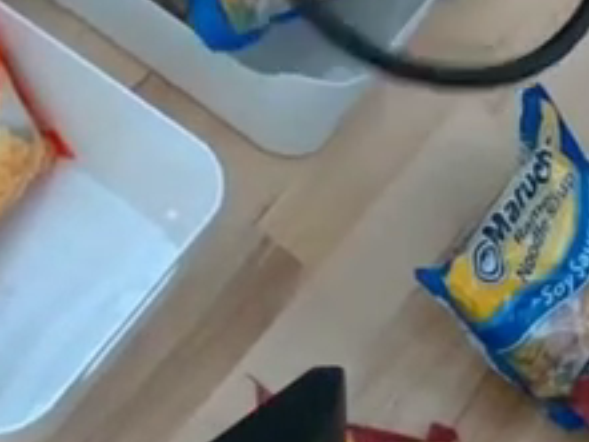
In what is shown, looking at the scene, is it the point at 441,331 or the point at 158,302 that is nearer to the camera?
the point at 158,302

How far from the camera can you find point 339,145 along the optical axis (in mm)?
469

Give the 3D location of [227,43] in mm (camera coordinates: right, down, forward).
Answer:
(-30, -83, 419)

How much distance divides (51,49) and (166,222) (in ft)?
0.297

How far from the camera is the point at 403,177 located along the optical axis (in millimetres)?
468

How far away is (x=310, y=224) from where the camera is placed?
44.4 centimetres

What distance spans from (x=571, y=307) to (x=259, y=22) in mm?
203

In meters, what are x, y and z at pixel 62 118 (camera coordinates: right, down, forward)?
(-0.101, -0.045, 0.399)

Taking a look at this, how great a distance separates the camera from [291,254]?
434 mm

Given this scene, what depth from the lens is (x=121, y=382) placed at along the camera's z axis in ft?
1.278

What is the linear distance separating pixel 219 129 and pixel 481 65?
0.167m

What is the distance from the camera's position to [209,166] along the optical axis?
357 mm

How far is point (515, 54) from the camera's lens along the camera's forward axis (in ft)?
1.724

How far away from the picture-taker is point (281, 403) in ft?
0.307

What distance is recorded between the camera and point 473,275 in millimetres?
382

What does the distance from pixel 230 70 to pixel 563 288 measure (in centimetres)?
19.1

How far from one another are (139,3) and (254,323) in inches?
6.31

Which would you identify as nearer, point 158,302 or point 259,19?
point 158,302

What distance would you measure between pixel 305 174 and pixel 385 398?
12.4cm

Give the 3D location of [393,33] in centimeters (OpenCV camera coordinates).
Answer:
(5.4, -10.1, 46.7)
